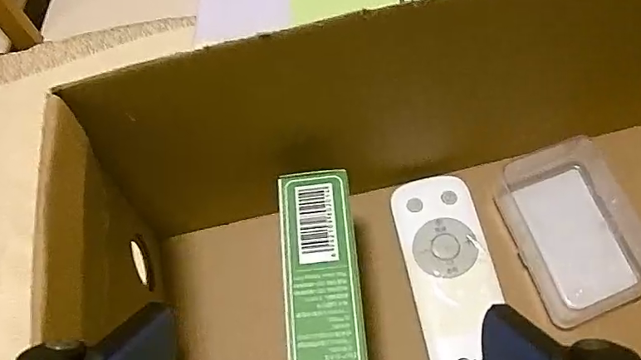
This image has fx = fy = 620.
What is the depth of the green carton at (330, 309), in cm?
23.8
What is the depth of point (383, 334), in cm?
28.2
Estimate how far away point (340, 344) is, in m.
0.228
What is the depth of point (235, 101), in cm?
24.6
